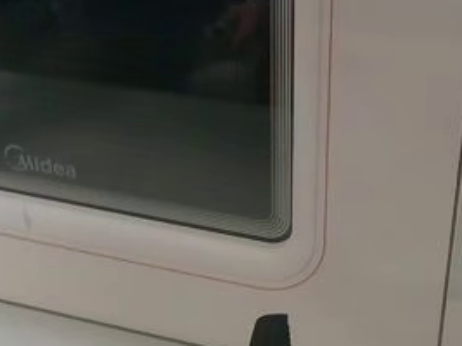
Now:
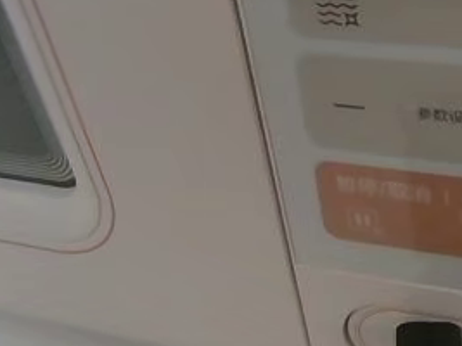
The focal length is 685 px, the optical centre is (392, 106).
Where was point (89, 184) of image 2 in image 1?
[308, 238]
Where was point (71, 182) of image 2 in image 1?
[283, 238]
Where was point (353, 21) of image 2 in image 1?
out of view
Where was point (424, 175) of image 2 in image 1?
out of view
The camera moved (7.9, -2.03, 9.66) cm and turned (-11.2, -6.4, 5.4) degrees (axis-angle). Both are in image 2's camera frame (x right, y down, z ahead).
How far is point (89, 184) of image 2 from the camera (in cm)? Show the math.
Same point in image 1: (308, 238)
Lens distortion: small
With the camera's turn undone = (308, 238) rotated by (11.2, 6.4, -5.4) degrees = (392, 106)
Shift in x = 392 - 89 = 303 px
Pixels from centre = 392 - 392 = 0 px
Depth = (focal length * move right - pixels from centre * move ahead) / shift = (685 * 7.9 - 0 * 9.66) / 303 = (5411.5 - 0) / 303 = 5411.5 / 303 = 17.9 cm
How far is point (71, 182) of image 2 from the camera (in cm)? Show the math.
Same point in image 1: (283, 238)
Lens distortion: small
With the camera's turn undone = (283, 238) rotated by (11.2, 6.4, -5.4) degrees = (368, 108)
Shift in x = 368 - 71 = 297 px
Pixels from centre = 368 - 392 = -24 px
Depth = (focal length * move right - pixels from centre * move ahead) / shift = (685 * 7.9 - (-24) * 9.66) / 297 = (5411.5 - (-231.84)) / 297 = 5643.34 / 297 = 19.0 cm
